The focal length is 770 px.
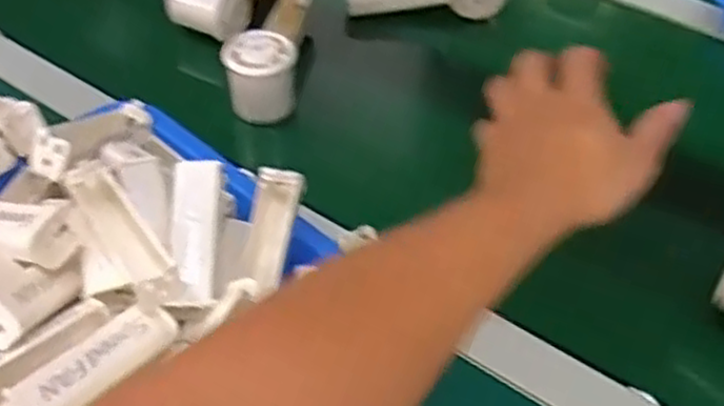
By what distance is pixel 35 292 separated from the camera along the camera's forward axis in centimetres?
44.9

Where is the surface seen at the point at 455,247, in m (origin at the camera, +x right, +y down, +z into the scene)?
(0.042, 0.021, 0.355)

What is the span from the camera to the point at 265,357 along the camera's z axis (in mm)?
269

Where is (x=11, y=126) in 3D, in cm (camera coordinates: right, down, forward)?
(-25.1, -5.5, 53.8)

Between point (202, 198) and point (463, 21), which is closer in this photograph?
point (202, 198)

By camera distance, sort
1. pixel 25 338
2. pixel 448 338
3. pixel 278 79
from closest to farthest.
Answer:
1. pixel 448 338
2. pixel 25 338
3. pixel 278 79

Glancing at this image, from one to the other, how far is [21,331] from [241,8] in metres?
0.387

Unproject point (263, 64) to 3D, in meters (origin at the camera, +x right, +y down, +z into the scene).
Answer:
(-0.080, -0.112, 0.622)

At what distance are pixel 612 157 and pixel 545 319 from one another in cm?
27.5

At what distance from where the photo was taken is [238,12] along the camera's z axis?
0.712 m

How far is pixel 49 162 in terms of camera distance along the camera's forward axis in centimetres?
51.8

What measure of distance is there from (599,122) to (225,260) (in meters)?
0.253

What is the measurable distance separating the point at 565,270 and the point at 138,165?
383 millimetres

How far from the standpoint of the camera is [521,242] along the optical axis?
14.97 inches

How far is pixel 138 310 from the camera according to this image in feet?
1.493

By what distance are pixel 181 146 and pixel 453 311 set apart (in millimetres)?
329

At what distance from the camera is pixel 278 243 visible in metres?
0.508

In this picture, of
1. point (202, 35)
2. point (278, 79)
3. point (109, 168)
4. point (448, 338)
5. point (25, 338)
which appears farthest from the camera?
point (202, 35)

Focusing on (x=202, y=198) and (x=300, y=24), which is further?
(x=300, y=24)

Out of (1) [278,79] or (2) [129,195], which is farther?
(1) [278,79]

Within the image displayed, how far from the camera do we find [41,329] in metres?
0.442

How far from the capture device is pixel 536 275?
0.691 metres

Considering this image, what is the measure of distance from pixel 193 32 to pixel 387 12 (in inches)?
7.45
